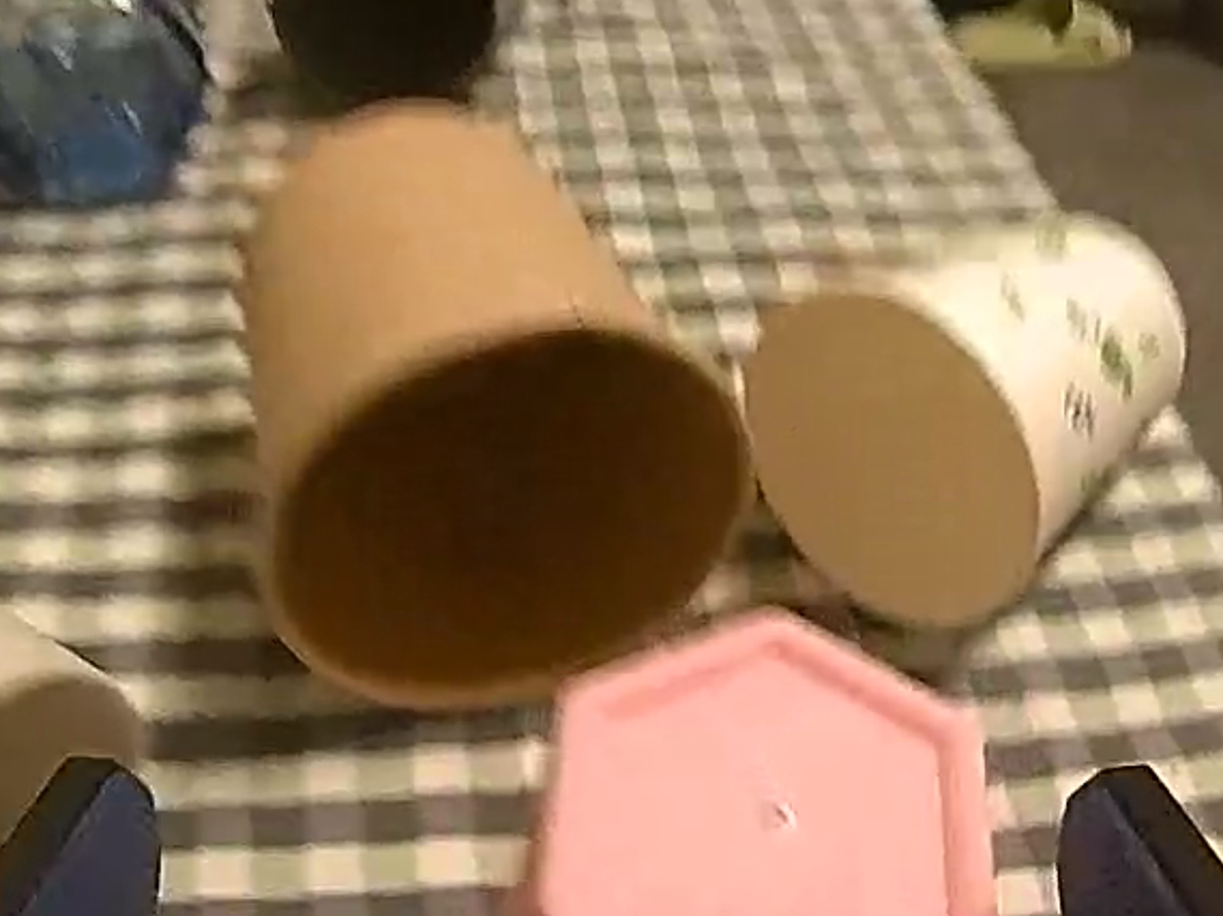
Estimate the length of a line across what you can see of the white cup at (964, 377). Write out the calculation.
Actual size ≈ 6.2 cm
Edge pixels: (933, 260), (1021, 590)
Apparent size = √((1021 − 933)² + (590 − 260)²) = 342 px
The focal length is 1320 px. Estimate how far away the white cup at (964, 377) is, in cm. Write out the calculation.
Depth = focal length × actual size / apparent size = 1320 × 6.2 / 342 = 23.9 cm
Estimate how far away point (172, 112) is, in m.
0.33
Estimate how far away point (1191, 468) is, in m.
0.30
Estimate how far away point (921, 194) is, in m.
0.36
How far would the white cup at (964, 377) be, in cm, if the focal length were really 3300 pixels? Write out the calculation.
Depth = focal length × actual size / apparent size = 3300 × 6.2 / 342 = 59.8 cm
